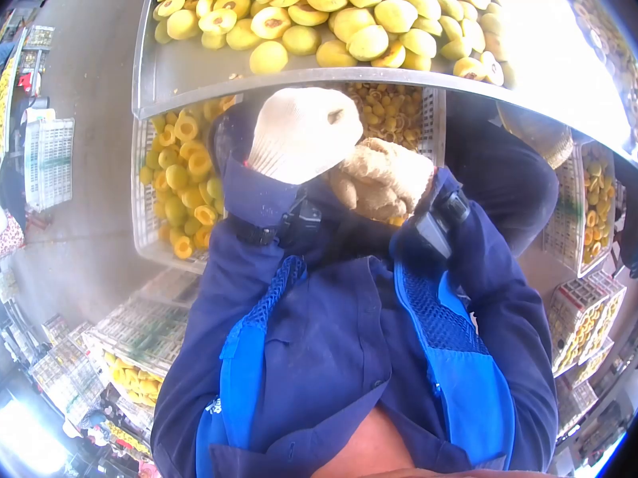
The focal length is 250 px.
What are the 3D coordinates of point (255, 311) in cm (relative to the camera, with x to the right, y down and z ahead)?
(-7.0, 8.2, 26.1)

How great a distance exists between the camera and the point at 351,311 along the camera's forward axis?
0.890 ft

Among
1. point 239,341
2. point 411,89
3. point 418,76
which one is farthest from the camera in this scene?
point 411,89

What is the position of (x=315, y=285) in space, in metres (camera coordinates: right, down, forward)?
(-0.004, 0.059, 0.313)

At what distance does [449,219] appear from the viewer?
0.937ft

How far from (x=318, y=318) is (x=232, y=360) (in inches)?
3.83

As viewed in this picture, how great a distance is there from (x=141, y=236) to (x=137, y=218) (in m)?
0.064

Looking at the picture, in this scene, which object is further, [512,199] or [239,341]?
[512,199]

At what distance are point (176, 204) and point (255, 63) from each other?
0.499 m

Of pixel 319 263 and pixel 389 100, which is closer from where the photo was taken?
pixel 319 263

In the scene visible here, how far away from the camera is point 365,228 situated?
0.401 meters

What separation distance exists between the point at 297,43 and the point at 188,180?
465 millimetres

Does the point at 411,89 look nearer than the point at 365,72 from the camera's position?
No

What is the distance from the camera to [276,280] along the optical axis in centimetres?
32.8

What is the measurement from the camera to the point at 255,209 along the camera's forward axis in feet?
0.769

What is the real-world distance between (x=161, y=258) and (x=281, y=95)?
2.149 feet

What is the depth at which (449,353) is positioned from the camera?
18.9 centimetres

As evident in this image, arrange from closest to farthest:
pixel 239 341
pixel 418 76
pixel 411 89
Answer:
1. pixel 239 341
2. pixel 418 76
3. pixel 411 89

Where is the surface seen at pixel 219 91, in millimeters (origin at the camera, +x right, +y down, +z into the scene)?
(-152, -231, 309)

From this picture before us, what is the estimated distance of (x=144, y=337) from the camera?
500mm

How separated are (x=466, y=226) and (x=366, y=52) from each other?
284 millimetres

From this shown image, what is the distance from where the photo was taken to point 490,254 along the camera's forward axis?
26.4cm

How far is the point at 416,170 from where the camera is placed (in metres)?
0.267
